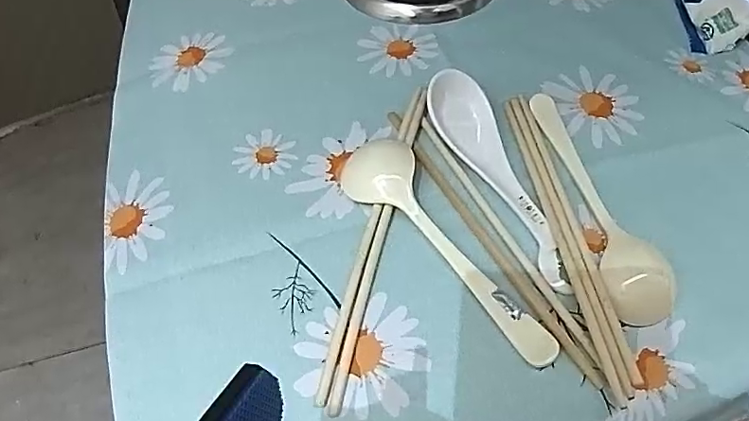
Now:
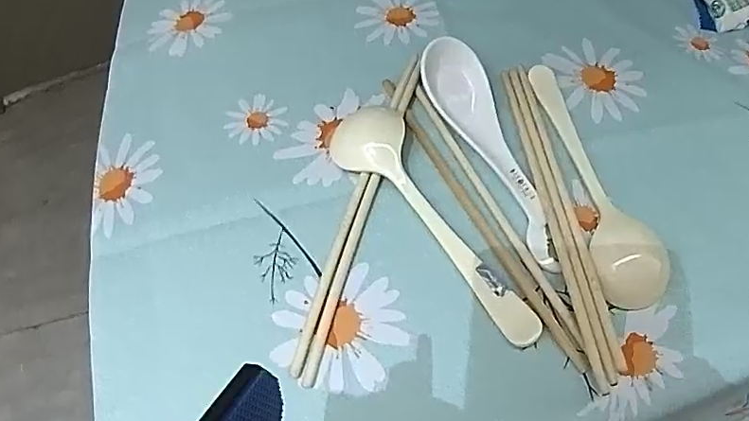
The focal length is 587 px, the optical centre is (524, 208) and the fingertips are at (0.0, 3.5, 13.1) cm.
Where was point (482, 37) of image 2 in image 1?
[482, 67]
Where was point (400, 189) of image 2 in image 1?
[413, 219]
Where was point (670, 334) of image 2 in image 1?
[681, 348]
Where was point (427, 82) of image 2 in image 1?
[433, 114]
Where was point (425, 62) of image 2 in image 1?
[431, 95]
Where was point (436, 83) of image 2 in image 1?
[442, 115]
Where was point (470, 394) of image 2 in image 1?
[489, 416]
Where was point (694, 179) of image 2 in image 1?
[694, 198]
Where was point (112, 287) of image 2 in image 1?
[129, 322]
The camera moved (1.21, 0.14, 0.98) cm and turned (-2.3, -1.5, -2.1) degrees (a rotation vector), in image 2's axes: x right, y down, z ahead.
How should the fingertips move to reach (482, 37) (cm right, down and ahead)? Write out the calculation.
Match in image 1: (482, 67)
Lens distortion: small
With the camera's turn undone = (482, 67) rotated by (2.3, 1.5, 2.1) degrees = (503, 41)
Parallax in x = 503 − 482 = 21 px
Pixels from centre = 503 − 524 = -21 px
Depth = (focal length × move right − pixels from centre × move ahead) / parallax = (587 × 1.21 − (-21) × 0.98) / 21 = (710.27 − (-20.58)) / 21 = 730.85 / 21 = 34.8 cm
Right of the camera ≈ -2.6 cm
Down from the camera ≈ -10.5 cm
From the fingertips = (right, down, depth) − fingertips = (-2.6, -10.5, 34.8) − (0.0, 3.5, 13.1) = (-2.6, -14.0, 21.7) cm
Would the fingertips close on that exact spot? no
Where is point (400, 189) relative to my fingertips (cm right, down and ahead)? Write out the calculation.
Match in image 1: (413, 219)
Lens distortion: small
With the camera's turn undone = (413, 219) rotated by (2.3, 1.5, 2.1) degrees = (429, 192)
Parallax in x = 429 − 400 = 29 px
Pixels from centre = 429 − 524 = -95 px
Depth = (focal length × move right − pixels from centre × move ahead) / parallax = (587 × 1.21 − (-95) × 0.98) / 29 = (710.27 − (-93.1)) / 29 = 803.37 / 29 = 27.7 cm
Right of the camera = (x − centre x) × depth / focal length = (400 − 524) × 27.7 / 587 = -5.9 cm
Down from the camera = (y − centre y) × depth / focal length = (189 − 208) × 27.7 / 587 = -0.9 cm
From the fingertips = (right, down, depth) − fingertips = (-5.9, -0.9, 27.7) − (0.0, 3.5, 13.1) = (-5.9, -4.4, 14.6) cm
Would the fingertips close on that exact spot? no
